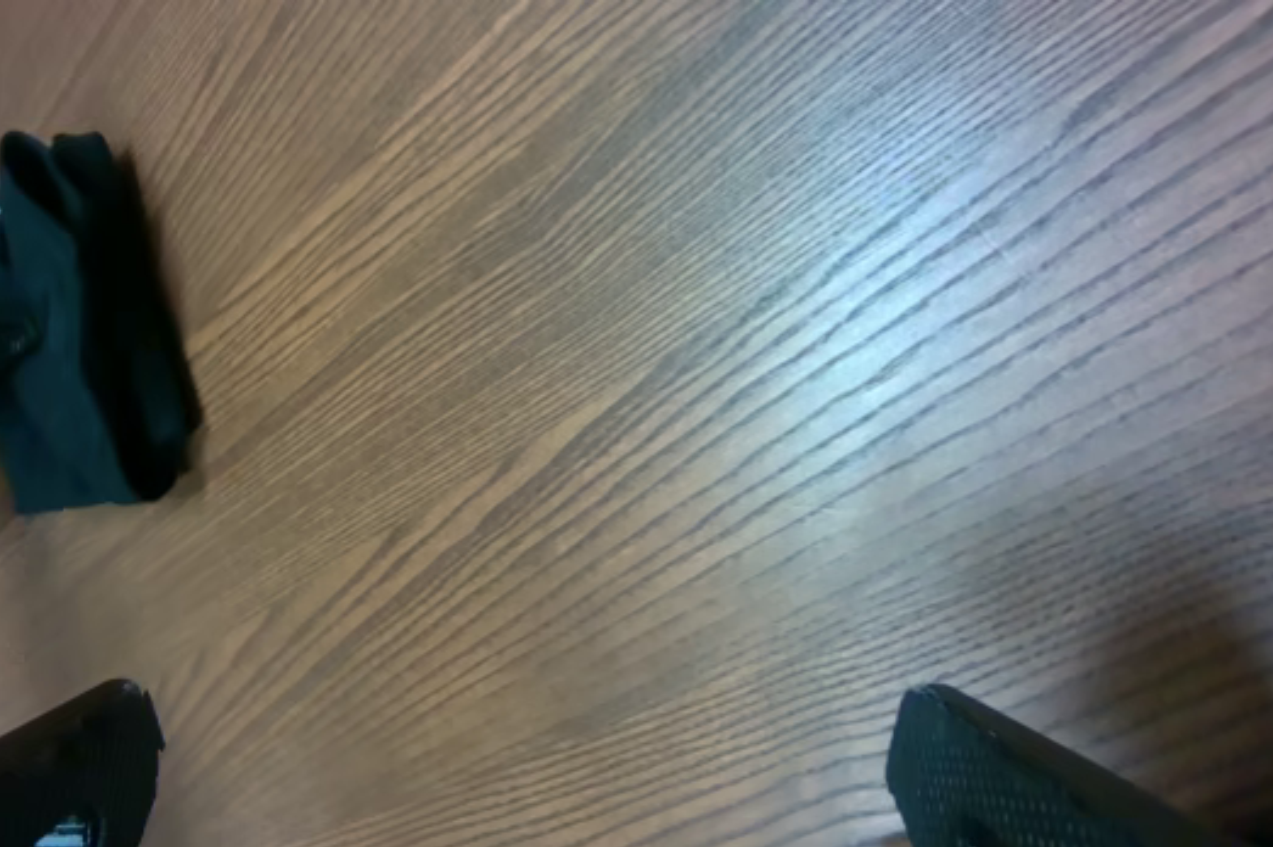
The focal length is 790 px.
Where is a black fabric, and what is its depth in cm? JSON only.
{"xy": [96, 414], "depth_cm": 44.9}
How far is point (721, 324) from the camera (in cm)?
29.2
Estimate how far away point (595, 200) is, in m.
0.32
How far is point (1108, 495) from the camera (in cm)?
23.1
